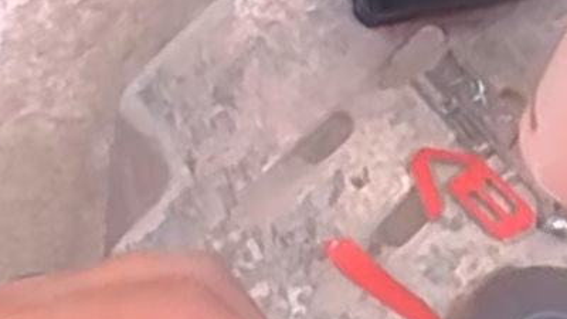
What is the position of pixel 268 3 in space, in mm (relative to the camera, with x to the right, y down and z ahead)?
(-7, -75, 477)

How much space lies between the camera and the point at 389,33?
494 millimetres

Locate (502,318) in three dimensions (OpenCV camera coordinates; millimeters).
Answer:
(92, 67, 430)

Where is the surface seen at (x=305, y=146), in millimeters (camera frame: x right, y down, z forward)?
(10, -6, 459)

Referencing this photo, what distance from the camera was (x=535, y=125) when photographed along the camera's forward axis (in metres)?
0.461

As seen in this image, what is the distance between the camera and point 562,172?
0.454m

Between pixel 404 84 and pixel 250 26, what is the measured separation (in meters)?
0.081

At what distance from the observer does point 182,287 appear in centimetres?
25.0

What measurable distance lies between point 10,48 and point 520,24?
54.4 cm

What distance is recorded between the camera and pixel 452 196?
46.6cm

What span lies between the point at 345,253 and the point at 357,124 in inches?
2.70

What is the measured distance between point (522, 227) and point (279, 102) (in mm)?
125

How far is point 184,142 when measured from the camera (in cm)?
44.3

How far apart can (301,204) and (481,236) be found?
0.276ft

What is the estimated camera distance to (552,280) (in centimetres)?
43.7

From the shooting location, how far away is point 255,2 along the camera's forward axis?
1.561 feet

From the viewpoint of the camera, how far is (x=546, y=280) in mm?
437

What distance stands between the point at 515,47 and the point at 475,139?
61mm
